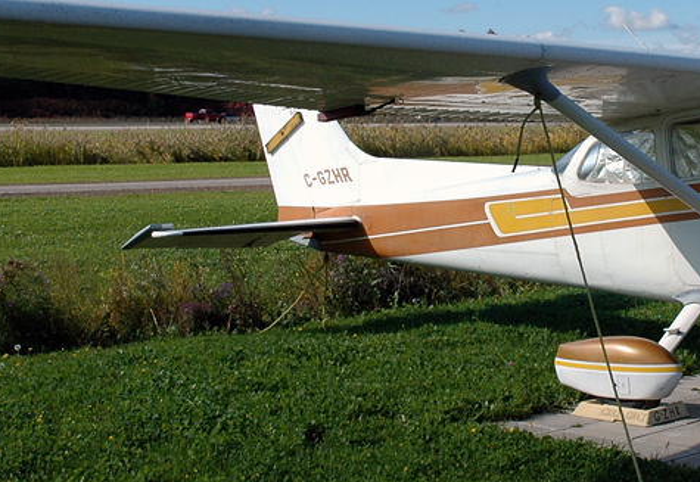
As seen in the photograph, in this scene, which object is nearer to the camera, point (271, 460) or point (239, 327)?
point (271, 460)

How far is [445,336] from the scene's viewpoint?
8949 mm

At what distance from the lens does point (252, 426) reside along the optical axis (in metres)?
6.26

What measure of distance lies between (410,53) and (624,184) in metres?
3.23

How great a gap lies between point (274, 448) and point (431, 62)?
2438 millimetres

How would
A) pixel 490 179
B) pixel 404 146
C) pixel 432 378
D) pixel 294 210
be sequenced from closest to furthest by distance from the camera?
pixel 432 378
pixel 490 179
pixel 294 210
pixel 404 146

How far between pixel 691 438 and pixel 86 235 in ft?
34.6

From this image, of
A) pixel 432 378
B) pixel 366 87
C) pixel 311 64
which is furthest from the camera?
pixel 432 378

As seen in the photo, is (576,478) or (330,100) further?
(330,100)

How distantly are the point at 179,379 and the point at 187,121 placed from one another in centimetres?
5244

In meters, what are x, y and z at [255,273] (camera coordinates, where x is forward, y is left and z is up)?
(11.68, 1.07, -0.38)

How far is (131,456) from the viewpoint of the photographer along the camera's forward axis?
5834mm

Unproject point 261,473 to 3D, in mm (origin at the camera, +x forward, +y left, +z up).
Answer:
(5497, 469, -1276)

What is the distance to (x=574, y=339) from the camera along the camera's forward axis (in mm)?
8885

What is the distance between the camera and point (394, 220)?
31.7 ft

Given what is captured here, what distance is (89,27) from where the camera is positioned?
4113mm

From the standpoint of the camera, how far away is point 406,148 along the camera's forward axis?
30.5 meters

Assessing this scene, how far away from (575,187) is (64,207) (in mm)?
12403

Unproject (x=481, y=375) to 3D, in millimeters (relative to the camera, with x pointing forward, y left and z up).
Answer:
(7506, -1020, -1042)

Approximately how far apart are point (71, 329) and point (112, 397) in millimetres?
3058

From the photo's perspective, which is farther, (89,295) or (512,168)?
(89,295)

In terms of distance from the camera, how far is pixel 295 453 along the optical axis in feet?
19.1

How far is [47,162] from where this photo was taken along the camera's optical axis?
31018mm
